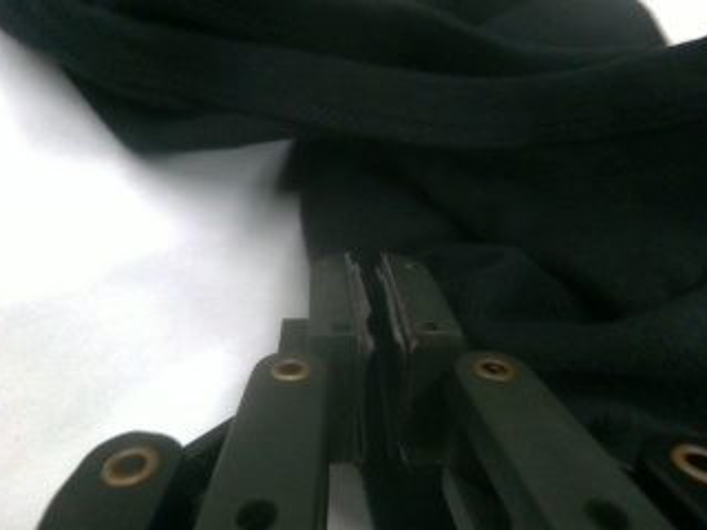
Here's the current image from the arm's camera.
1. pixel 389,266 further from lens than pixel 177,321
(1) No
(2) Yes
1
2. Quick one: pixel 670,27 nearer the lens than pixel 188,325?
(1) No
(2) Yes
1
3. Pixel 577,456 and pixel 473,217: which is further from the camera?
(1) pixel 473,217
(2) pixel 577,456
1
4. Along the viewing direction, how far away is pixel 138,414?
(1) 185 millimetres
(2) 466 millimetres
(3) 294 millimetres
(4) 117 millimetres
4
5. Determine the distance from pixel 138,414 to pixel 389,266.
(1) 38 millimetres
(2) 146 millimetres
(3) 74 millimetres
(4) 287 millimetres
3
